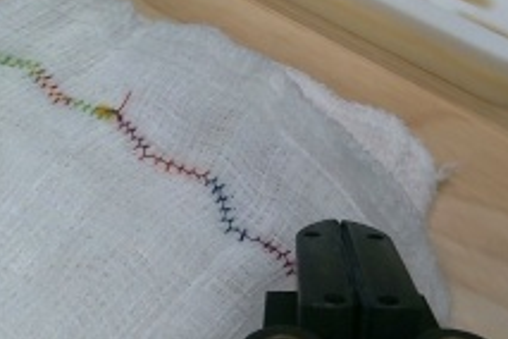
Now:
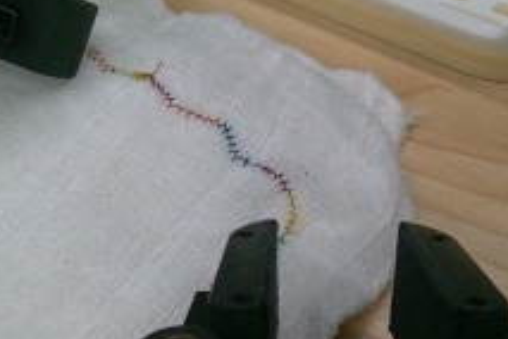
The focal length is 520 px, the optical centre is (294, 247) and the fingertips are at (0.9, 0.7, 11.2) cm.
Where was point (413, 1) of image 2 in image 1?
[429, 9]
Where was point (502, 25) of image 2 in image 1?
out of view
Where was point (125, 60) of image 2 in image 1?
[83, 88]
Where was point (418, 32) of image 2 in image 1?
[432, 47]
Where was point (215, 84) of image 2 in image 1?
[201, 126]
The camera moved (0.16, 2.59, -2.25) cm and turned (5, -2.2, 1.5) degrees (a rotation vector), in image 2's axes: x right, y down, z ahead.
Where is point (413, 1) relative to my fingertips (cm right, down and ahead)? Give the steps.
Same point in image 1: (429, 9)
Lens distortion: small
Without the rotation = (429, 9) rotated by (-5, 2.2, -1.5) degrees = (440, 56)
Parallax in y = 56 − 1 = 55 px
Pixels from centre = 56 − 247 = -191 px
Depth = (focal length × move down − pixels from centre × move ahead) ÷ parallax = (520 × 2.59 − (-191) × (-2.25)) ÷ 55 = (1346.8 − 429.75) ÷ 55 = 917.05 ÷ 55 = 16.7 cm
Right of the camera = (x − centre x) × depth ÷ focal length = (413 − 294) × 16.7 ÷ 520 = 3.8 cm
Down from the camera = (y − centre y) × depth ÷ focal length = (1 − 247) × 16.7 ÷ 520 = -7.9 cm
Offset = (right, down, depth) − fingertips = (3.8, -7.9, 16.7) − (0.9, 0.7, 11.2) = (2.9, -8.6, 5.5) cm
Between the fingers? no
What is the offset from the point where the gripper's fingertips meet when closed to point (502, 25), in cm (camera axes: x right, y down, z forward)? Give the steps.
Same point in image 1: out of view, so can't triangulate
Depth by eye ≈ 15.4 cm
Right of the camera = (x − centre x) × depth ÷ focal length = (502 − 294) × 15.4 ÷ 520 = 6.2 cm
Down from the camera = (y − centre y) × depth ÷ focal length = (25 − 247) × 15.4 ÷ 520 = -6.6 cm
Offset = (right, down, depth) − fingertips = (6.2, -6.6, 15.4) − (0.9, 0.7, 11.2) = (5.3, -7.3, 4.2) cm
Between the fingers? no
